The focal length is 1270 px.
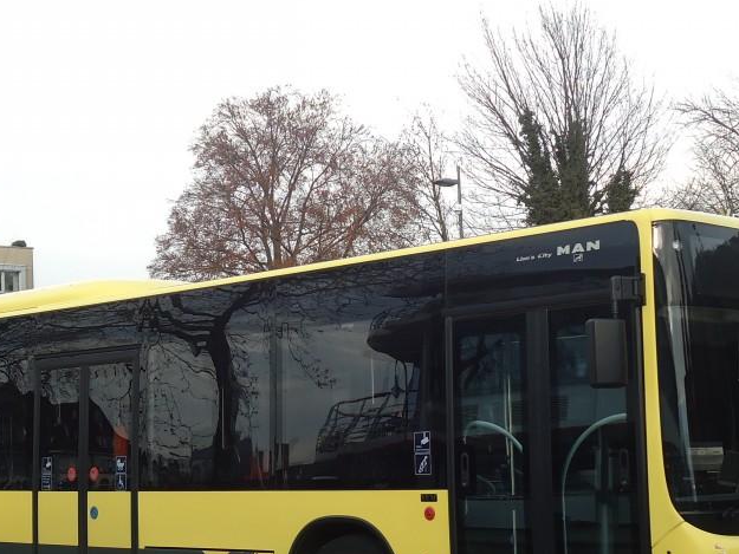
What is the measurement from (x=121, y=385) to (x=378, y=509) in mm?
3041

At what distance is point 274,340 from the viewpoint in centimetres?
950

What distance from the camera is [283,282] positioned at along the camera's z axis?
957cm

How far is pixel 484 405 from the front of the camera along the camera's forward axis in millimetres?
8225

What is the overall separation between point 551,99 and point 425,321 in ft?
78.2

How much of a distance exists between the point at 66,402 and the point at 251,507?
2.52 meters

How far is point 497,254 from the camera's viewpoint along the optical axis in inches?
328

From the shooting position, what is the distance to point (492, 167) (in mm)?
32509

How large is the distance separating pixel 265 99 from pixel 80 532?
38.2m

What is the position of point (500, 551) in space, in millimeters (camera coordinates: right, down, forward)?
(831, 1739, 7984)

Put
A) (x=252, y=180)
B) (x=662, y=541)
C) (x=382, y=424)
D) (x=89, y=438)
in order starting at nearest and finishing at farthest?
(x=662, y=541)
(x=382, y=424)
(x=89, y=438)
(x=252, y=180)

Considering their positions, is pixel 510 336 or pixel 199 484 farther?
pixel 199 484

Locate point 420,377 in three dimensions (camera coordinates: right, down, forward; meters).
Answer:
(0.34, 0.68, 8.57)

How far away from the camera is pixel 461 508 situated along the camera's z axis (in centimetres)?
821

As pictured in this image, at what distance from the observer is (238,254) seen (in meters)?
46.2

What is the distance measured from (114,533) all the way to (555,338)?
4487mm

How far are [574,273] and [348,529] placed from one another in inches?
99.3

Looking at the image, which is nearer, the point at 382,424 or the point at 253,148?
the point at 382,424

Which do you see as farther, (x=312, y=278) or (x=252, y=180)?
(x=252, y=180)

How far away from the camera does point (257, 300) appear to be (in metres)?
9.72

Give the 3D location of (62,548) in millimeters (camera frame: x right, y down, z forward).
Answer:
(-2684, 2373, 10898)

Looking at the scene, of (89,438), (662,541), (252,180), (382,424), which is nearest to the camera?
(662,541)

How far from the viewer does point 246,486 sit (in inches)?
374
